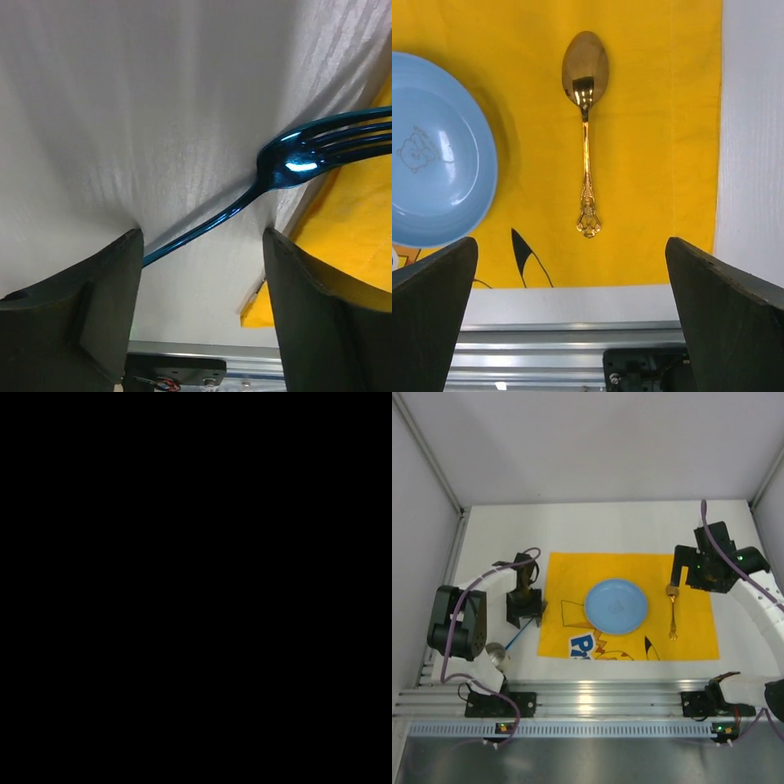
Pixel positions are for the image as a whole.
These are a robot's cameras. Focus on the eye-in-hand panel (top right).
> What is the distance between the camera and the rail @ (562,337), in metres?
0.401
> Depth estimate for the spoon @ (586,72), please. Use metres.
0.293
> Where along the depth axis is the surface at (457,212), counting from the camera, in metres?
0.348
